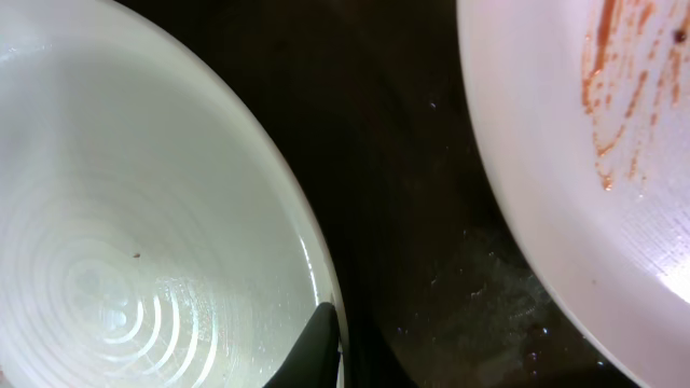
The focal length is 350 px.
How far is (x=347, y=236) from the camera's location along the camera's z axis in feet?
0.324

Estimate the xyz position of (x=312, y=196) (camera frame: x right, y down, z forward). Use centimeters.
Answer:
(-0.8, 0.1, 9.9)

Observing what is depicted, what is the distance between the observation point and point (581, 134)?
0.076m

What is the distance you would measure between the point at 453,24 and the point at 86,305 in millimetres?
144

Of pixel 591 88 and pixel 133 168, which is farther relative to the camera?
pixel 133 168

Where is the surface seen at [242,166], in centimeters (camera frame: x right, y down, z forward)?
(-2.9, -0.8, 10.2)

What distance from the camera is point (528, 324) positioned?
9.2 cm

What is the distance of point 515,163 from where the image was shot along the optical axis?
3.16 inches

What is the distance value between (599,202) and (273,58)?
0.289 feet

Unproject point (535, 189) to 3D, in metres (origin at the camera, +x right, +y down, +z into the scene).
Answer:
(0.044, -0.001, 0.080)

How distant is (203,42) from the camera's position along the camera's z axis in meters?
0.100

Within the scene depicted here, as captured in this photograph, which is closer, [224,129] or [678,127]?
[678,127]

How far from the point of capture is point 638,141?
75 millimetres

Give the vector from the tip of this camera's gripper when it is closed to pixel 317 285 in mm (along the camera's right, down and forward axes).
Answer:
(-7, -8, 7)

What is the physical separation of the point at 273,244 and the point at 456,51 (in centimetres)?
7.2

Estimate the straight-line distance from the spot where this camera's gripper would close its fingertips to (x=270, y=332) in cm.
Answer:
2.7

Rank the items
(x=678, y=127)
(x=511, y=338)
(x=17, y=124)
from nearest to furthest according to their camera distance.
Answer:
(x=678, y=127), (x=511, y=338), (x=17, y=124)

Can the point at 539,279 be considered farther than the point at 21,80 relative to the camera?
No

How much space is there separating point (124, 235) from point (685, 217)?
14.9 centimetres

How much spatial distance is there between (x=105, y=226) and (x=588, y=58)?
140mm

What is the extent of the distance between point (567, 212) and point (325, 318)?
0.061m

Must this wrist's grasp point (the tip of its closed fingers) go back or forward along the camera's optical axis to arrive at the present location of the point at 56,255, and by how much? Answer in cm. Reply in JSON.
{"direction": "forward", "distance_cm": 2.5}

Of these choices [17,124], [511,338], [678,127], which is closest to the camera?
[678,127]

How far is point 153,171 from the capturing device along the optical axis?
0.343 ft

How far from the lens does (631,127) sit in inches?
2.94

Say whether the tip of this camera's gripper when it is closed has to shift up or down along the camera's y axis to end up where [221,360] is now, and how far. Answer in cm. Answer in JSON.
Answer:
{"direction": "down", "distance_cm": 2.0}

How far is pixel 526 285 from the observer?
0.297 feet
